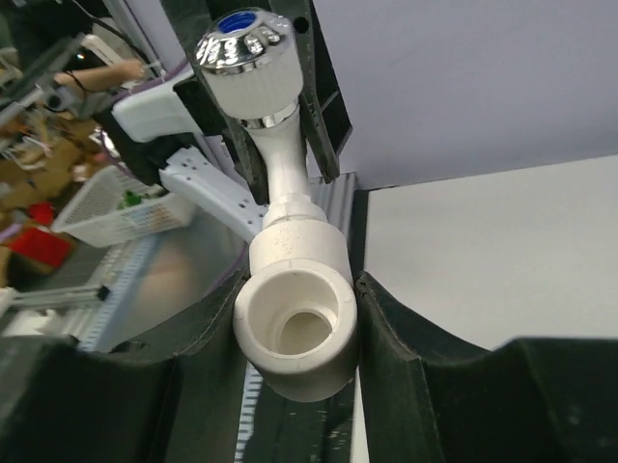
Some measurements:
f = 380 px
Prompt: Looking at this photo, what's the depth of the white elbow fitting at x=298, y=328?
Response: By my estimate, the white elbow fitting at x=298, y=328 is 124mm from the camera.

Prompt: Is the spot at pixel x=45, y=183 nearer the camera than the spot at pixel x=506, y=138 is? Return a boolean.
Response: false

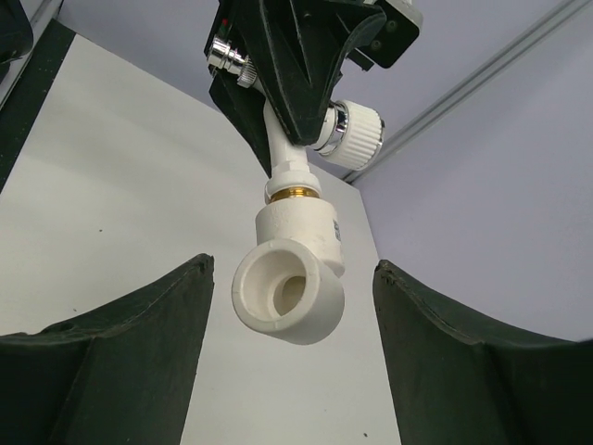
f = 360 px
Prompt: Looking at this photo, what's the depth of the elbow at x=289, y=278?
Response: By my estimate, the elbow at x=289, y=278 is 142mm from the camera.

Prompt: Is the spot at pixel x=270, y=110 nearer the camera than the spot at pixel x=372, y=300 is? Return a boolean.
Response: true

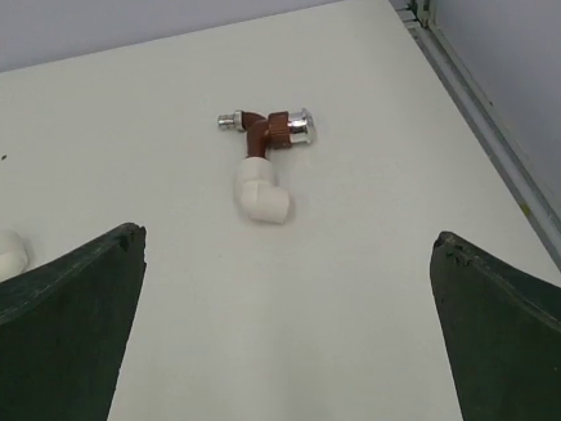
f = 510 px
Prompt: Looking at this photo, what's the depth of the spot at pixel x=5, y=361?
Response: By my estimate, the spot at pixel x=5, y=361 is 82mm from the camera.

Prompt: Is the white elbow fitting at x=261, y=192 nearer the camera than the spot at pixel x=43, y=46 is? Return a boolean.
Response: true

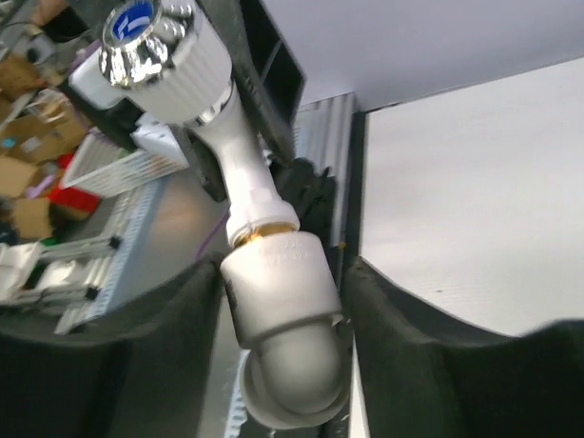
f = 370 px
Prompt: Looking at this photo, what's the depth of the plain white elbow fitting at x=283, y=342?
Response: By my estimate, the plain white elbow fitting at x=283, y=342 is 115mm from the camera.

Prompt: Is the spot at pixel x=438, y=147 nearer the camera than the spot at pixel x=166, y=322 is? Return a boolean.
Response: false

